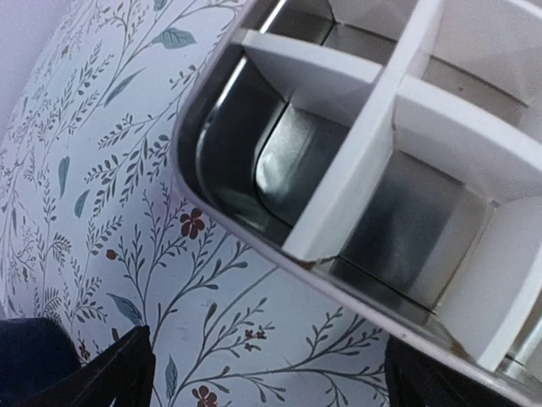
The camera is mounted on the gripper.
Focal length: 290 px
camera range to the spot at pixel column 150, row 75 (centimetres) = 15.6
nearer of the spot at pixel column 397, row 231 and the spot at pixel column 145, row 290 = spot at pixel column 397, row 231
far object the spot at pixel column 253, row 316 vs the spot at pixel column 407, row 276 = spot at pixel column 253, row 316
